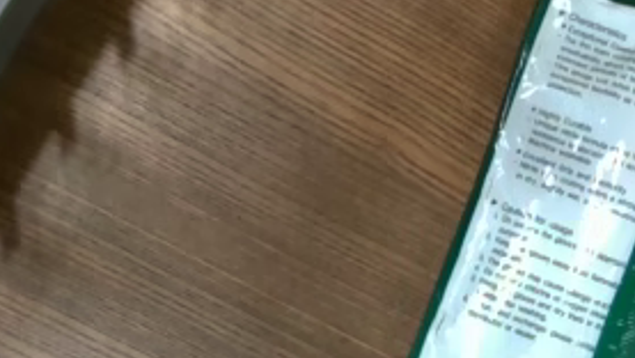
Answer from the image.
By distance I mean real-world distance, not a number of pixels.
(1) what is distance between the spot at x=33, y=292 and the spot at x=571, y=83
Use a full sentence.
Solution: As the crow flies, the spot at x=33, y=292 to the spot at x=571, y=83 is 193 millimeters.
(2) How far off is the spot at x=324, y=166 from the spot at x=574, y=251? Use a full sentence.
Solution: The spot at x=574, y=251 and the spot at x=324, y=166 are 87 millimeters apart.
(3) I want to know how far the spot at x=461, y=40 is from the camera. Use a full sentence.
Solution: The photo places the spot at x=461, y=40 at a depth of 255 millimeters.
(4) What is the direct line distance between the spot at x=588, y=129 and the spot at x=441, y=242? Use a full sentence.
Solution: The spot at x=588, y=129 and the spot at x=441, y=242 sit about 62 millimeters from each other.
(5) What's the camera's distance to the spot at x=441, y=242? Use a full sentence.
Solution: In this image, the depth of the spot at x=441, y=242 is roughly 254 millimeters.
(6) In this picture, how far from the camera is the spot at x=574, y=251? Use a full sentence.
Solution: The spot at x=574, y=251 is at a depth of 233 millimeters.
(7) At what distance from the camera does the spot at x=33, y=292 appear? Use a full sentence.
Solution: Relative to the camera, the spot at x=33, y=292 sits at a depth of 262 millimeters.
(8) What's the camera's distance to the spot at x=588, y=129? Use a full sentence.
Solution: The spot at x=588, y=129 appears at a camera distance of 235 millimeters.
